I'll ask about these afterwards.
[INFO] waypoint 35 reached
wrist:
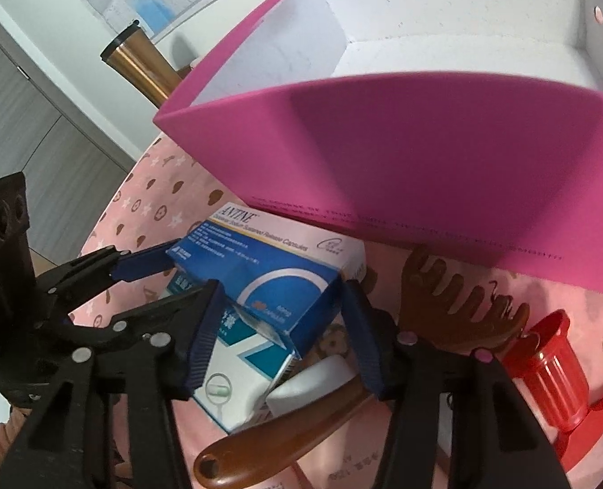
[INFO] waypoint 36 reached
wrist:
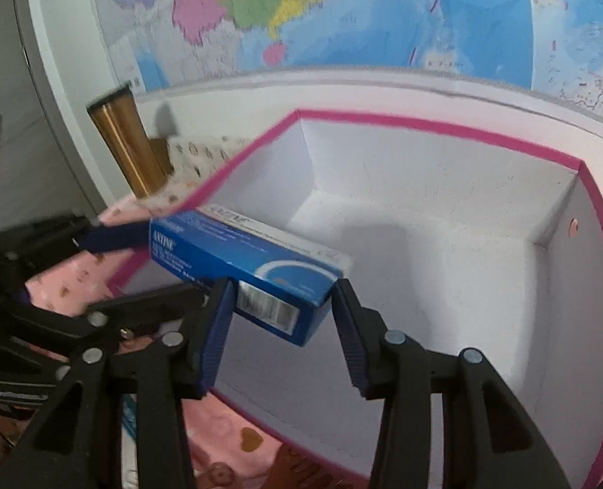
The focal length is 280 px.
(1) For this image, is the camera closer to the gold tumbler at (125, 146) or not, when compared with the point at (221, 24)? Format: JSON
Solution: {"result": false}
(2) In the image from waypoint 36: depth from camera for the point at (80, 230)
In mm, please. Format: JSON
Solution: {"result_mm": 123}
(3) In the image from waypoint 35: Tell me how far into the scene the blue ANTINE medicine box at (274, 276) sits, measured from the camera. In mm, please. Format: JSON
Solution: {"result_mm": 124}
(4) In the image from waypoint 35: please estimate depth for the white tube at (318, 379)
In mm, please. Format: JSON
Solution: {"result_mm": 102}
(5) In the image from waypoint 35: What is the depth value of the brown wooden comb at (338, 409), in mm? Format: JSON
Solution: {"result_mm": 86}
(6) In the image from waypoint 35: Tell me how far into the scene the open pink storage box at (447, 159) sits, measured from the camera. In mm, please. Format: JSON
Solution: {"result_mm": 65}
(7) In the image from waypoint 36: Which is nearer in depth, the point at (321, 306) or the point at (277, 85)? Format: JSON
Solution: {"result": "point at (321, 306)"}
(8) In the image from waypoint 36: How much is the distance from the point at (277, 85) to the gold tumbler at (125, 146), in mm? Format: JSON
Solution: {"result_mm": 264}
